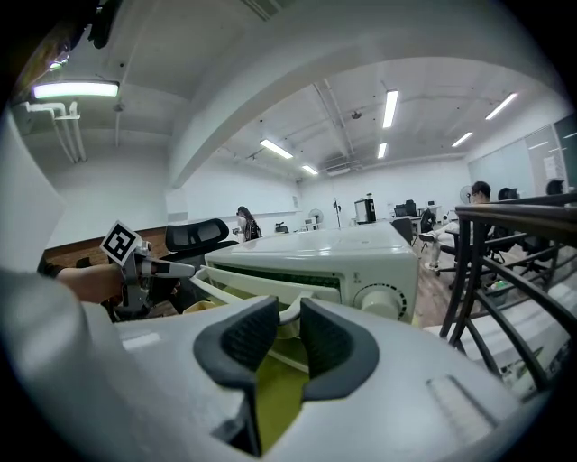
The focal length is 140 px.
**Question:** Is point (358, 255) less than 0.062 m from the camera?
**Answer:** no

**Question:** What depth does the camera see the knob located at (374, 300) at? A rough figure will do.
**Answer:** 0.11 m

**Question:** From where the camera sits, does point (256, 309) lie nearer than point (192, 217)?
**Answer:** yes

